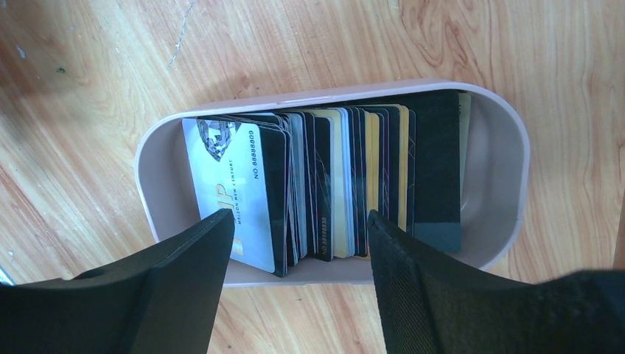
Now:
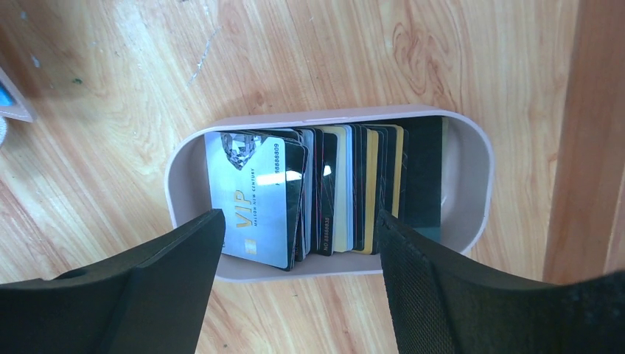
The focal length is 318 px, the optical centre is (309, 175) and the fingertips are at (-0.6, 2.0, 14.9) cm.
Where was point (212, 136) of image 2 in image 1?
[189, 124]
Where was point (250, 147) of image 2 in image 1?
[226, 135]
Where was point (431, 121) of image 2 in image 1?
[443, 97]
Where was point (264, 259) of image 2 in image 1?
[252, 261]
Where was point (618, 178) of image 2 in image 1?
out of view
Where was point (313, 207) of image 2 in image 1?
[307, 205]
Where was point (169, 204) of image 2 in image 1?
[143, 199]
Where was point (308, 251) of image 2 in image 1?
[304, 254]
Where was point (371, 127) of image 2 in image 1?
[370, 109]
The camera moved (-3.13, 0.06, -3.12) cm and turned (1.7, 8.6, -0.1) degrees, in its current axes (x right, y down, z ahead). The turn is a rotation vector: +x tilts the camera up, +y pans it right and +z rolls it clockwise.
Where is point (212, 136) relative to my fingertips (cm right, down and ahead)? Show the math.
In image 1: (189, 124)
Lens distortion: small
Corrected for the turn = (189, 124) rotated by (-1.7, -8.6, 0.1) degrees = (132, 130)
Disparity in x = 132 - 212 = -80 px
Pixels from centre = 132 - 309 = -177 px
Depth = (focal length · move right - pixels from centre · move ahead) / disparity = (318 · (-3.13) - (-177) · (-3.12)) / (-80) = (-995.34 - 552.24) / (-80) = -1547.58 / (-80) = 19.3 cm
Right of the camera = (x - centre x) · depth / focal length = (212 - 309) · 19.3 / 318 = -5.9 cm
Down from the camera = (y - centre y) · depth / focal length = (136 - 175) · 19.3 / 318 = -2.4 cm
From the fingertips = (right, down, depth) - fingertips = (-5.9, -2.4, 19.3) - (-0.6, 2.0, 14.9) = (-5.3, -4.4, 4.4) cm
Would the fingertips close on that exact spot? no
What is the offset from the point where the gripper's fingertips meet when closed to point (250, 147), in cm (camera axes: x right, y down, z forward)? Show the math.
In image 1: (226, 135)
Lens distortion: small
Corrected for the turn = (226, 135) rotated by (-1.7, -8.6, 0.1) degrees = (173, 143)
Disparity in x = 173 - 250 = -77 px
Pixels from centre = 173 - 309 = -136 px
Depth = (focal length · move right - pixels from centre · move ahead) / disparity = (318 · (-3.13) - (-136) · (-3.12)) / (-77) = (-995.34 - 424.32) / (-77) = -1419.66 / (-77) = 18.4 cm
Right of the camera = (x - centre x) · depth / focal length = (250 - 309) · 18.4 / 318 = -3.4 cm
Down from the camera = (y - centre y) · depth / focal length = (147 - 175) · 18.4 / 318 = -1.6 cm
From the fingertips = (right, down, depth) - fingertips = (-3.4, -1.6, 18.4) - (-0.6, 2.0, 14.9) = (-2.8, -3.6, 3.5) cm
Would the fingertips close on that exact spot? no
